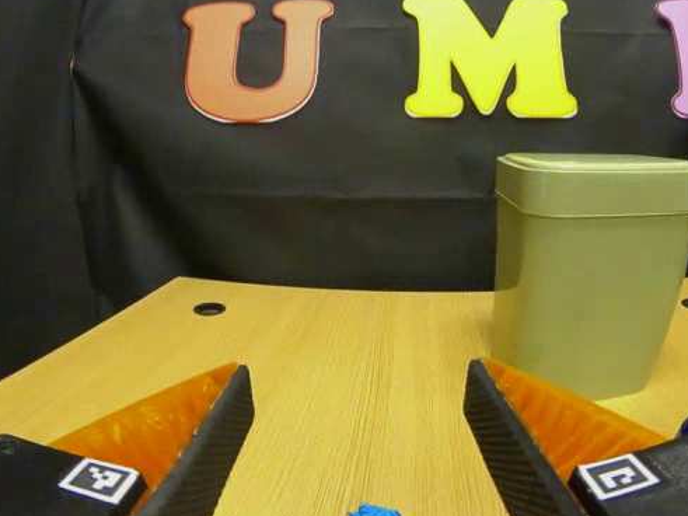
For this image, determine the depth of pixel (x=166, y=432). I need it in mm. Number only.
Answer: 108
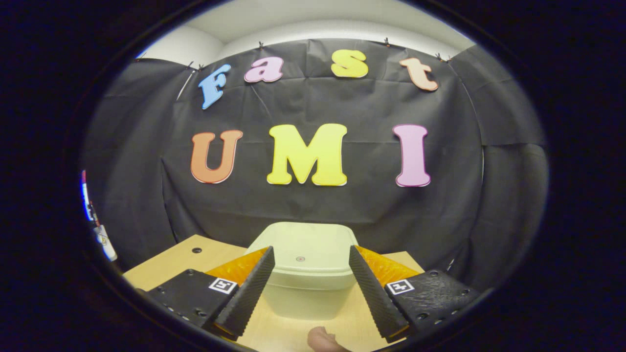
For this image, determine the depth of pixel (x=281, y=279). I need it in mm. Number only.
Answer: 194
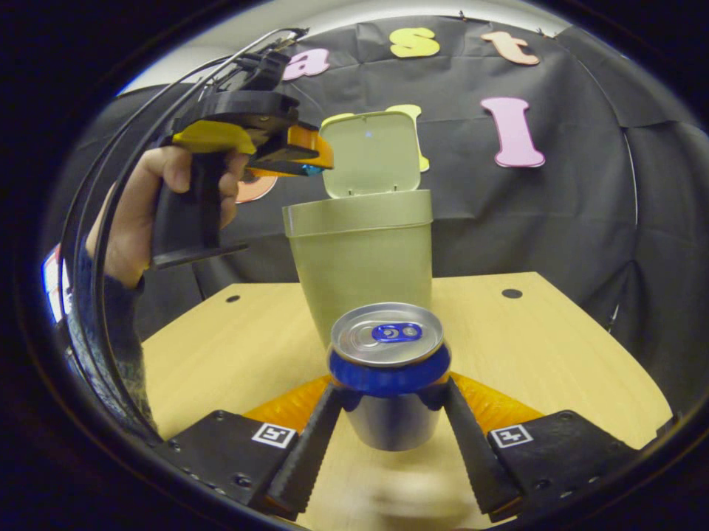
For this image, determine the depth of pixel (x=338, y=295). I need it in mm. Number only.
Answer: 327
